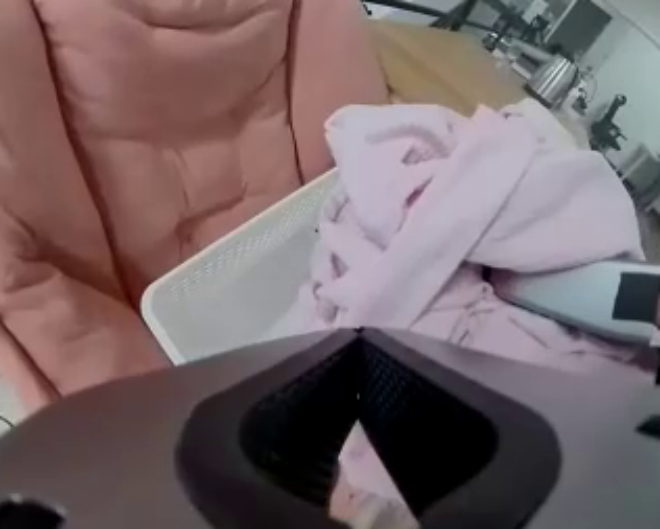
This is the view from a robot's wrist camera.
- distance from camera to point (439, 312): 13.0 cm
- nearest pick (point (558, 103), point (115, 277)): Point (115, 277)
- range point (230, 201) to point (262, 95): 17.6 cm
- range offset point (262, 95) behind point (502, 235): 32.3 cm
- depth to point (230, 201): 49.1 cm
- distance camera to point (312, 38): 42.2 cm
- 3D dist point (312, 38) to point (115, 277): 45.3 cm
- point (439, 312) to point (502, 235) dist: 4.2 cm
